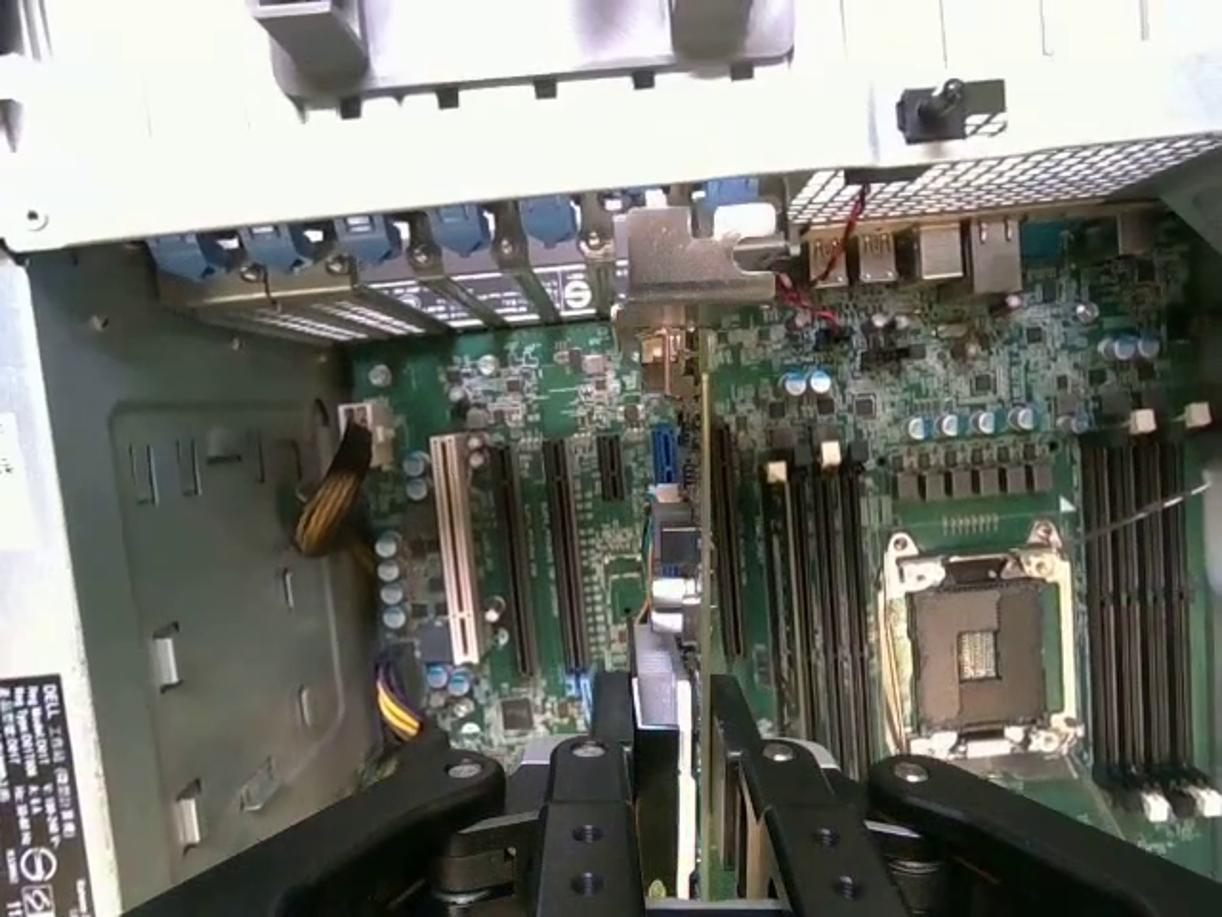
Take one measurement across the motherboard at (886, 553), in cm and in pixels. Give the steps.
Physical span ≈ 31.8 cm
Opposite edges: (376, 566), (1202, 545)
Apparent span = sqrt((1202 - 376)^2 + (566 - 545)^2) = 826 px
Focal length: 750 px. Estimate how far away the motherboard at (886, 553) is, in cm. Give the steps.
Depth = focal length * physical span / apparent span = 750 * 31.8 / 826 = 28.9 cm
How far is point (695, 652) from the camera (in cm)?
14.4
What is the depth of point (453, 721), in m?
0.297
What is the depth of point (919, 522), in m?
0.288
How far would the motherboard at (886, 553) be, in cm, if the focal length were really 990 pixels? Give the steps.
Depth = focal length * physical span / apparent span = 990 * 31.8 / 826 = 38.1 cm
